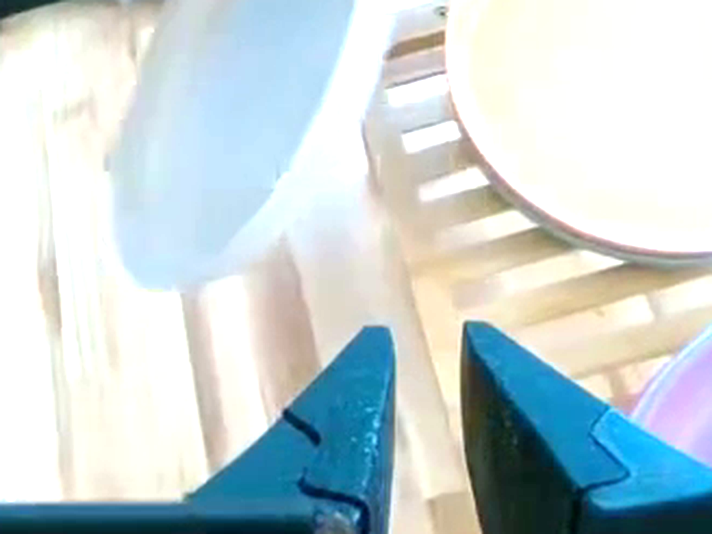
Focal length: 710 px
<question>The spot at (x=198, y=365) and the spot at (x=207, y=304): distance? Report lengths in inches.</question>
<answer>1.7 inches</answer>
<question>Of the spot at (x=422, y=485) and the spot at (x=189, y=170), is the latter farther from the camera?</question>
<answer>nope</answer>
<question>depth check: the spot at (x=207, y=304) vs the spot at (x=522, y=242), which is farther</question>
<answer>the spot at (x=207, y=304)</answer>
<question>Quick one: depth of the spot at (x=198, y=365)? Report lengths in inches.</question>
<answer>19.4 inches</answer>
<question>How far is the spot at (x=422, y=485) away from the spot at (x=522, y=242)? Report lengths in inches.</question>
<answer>8.0 inches</answer>
